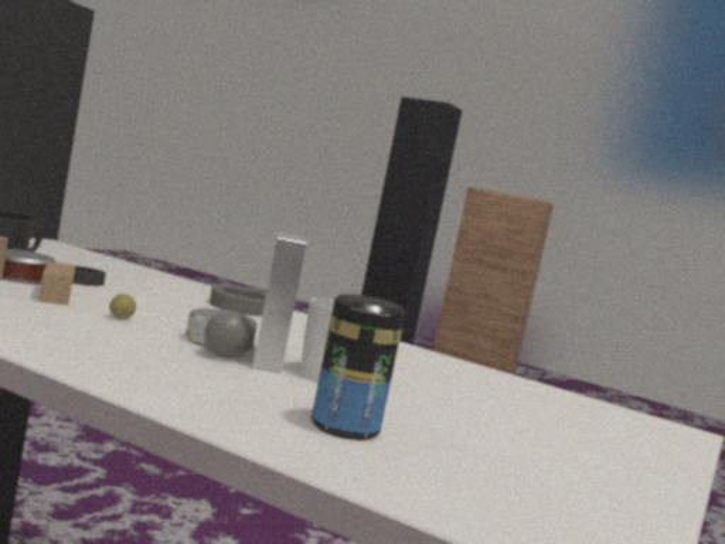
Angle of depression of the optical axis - 6°
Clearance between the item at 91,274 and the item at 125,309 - 194 mm
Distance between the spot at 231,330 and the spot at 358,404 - 239 mm
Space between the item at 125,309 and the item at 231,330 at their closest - 132 mm
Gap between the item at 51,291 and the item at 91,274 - 64 mm
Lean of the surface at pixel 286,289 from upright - 0°
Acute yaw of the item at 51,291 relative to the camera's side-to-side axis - 71°
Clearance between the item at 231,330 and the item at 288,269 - 7 mm
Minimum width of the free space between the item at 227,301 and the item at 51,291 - 211 mm
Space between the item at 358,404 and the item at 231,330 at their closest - 172 mm
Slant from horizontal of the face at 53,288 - 90°
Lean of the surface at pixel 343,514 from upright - 0°
